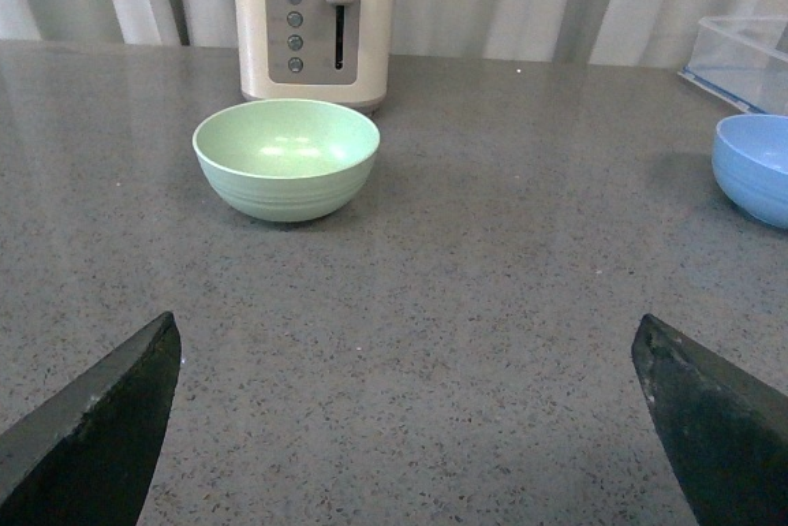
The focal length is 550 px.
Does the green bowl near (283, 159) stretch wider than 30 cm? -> No.
